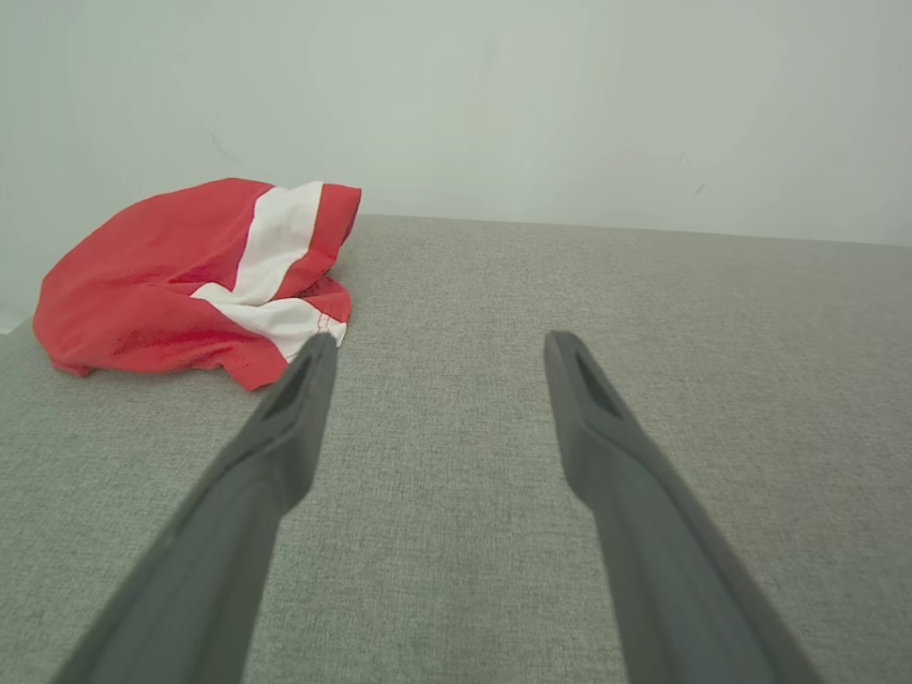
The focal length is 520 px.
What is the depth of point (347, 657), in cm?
17.4
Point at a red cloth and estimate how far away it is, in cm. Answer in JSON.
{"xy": [193, 286], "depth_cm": 28.1}
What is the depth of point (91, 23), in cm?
56.1
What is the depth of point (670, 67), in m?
0.556
